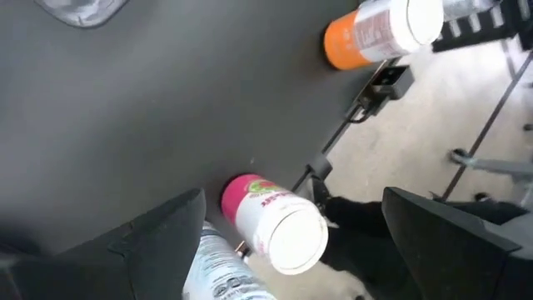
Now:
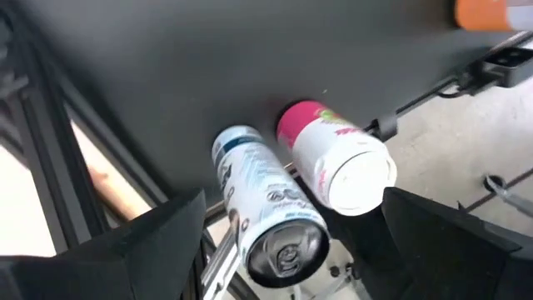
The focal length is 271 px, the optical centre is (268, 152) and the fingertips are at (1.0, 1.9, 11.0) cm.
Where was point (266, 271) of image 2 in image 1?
out of view
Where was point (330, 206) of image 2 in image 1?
[278, 272]
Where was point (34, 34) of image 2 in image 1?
out of view
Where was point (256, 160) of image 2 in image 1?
[203, 256]
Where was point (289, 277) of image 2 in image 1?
out of view
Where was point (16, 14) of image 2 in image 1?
out of view
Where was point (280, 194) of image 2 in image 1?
[224, 287]
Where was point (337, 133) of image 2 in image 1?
[263, 205]
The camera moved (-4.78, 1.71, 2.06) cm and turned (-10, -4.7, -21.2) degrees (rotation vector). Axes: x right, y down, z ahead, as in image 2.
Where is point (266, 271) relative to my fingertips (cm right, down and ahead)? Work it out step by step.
In image 1: out of view, so can't triangulate
Estimated depth ~ 17.0 cm
Right of the camera = (x - centre x) * depth / focal length = (266 - 268) * 17.0 / 271 = -0.1 cm
Down from the camera = (y - centre y) * depth / focal length = (271 - 152) * 17.0 / 271 = 7.5 cm
From the fingertips = (right, down, depth) - fingertips = (-0.1, 7.5, 17.0) - (1.0, 1.9, 11.0) = (-1.1, 5.6, 6.0) cm
Between the fingers? no
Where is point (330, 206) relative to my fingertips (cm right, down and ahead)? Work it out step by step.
In image 1: (278, 272)
Lens distortion: small
With the camera's turn undone = (278, 272) rotated by (10, 4.7, 21.2) degrees = (265, 220)
Disparity in x = 265 - 330 = -65 px
Pixels from centre = 265 - 268 = -3 px
Depth = (focal length * move right - pixels from centre * move ahead) / disparity = (271 * (-4.78) - (-3) * 2.06) / (-65) = (-1295.38 - (-6.18)) / (-65) = -1289.2 / (-65) = 19.8 cm
Right of the camera = (x - centre x) * depth / focal length = (330 - 268) * 19.8 / 271 = 4.5 cm
Down from the camera = (y - centre y) * depth / focal length = (206 - 152) * 19.8 / 271 = 3.9 cm
From the fingertips = (right, down, depth) - fingertips = (4.5, 3.9, 19.8) - (1.0, 1.9, 11.0) = (3.5, 2.0, 8.8) cm
Between the fingers? no
